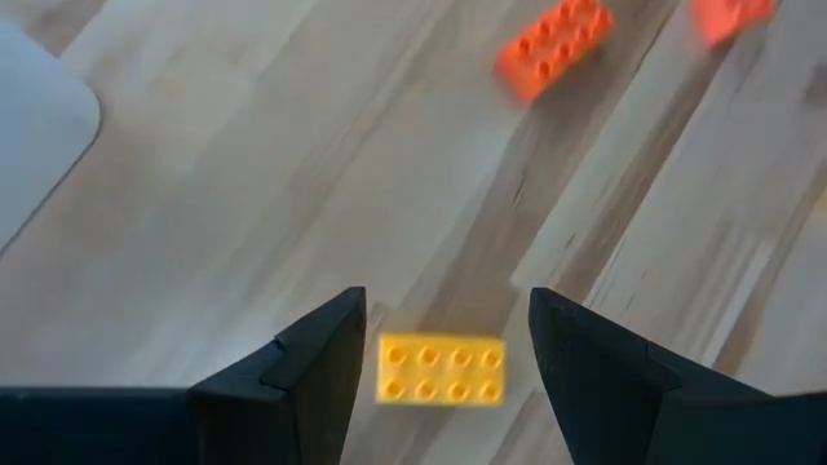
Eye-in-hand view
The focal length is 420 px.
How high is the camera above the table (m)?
0.230
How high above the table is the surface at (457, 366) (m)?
0.023
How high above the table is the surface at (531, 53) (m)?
0.020
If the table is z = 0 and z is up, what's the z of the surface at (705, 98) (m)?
0.000
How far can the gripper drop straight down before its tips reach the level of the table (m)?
0.121
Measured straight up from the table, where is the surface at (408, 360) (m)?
0.021
